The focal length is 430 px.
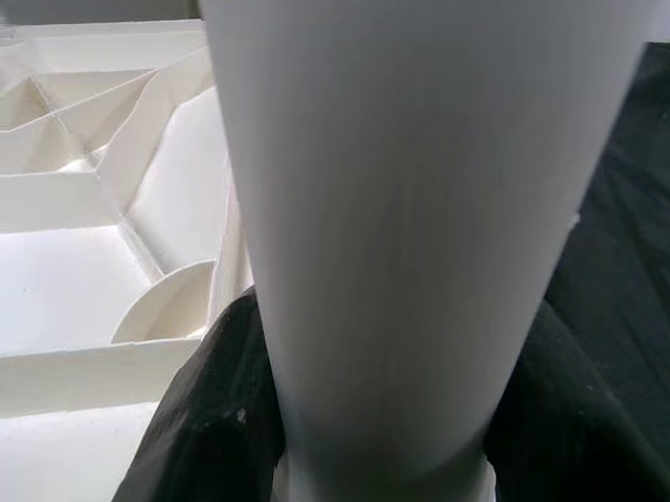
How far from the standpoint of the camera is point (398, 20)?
0.137ft

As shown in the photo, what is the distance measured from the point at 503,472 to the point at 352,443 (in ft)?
0.073

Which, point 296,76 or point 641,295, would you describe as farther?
point 641,295

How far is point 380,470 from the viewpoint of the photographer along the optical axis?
61mm

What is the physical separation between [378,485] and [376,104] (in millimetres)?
54

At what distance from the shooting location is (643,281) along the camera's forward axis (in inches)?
8.32

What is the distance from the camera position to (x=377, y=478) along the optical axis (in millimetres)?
62

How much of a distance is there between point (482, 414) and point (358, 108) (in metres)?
0.044

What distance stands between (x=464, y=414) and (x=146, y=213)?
22.9cm

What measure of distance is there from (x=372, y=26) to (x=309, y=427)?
0.052 meters

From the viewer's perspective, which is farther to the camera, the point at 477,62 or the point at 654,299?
the point at 654,299

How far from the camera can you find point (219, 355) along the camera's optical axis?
6.0 centimetres

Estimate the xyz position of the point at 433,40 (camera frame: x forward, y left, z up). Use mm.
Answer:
(43, -10, 21)

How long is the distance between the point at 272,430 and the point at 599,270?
0.216 meters

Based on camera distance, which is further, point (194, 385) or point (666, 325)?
point (666, 325)

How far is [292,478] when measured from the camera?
2.73 inches

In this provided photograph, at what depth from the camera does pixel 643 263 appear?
0.221m

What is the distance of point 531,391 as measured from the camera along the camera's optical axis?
0.056 metres

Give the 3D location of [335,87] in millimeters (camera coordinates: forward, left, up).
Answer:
(46, 0, 17)

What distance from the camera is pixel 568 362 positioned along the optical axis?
57 mm

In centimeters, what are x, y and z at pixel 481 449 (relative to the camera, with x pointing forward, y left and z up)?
(6.4, -2.2, -3.1)
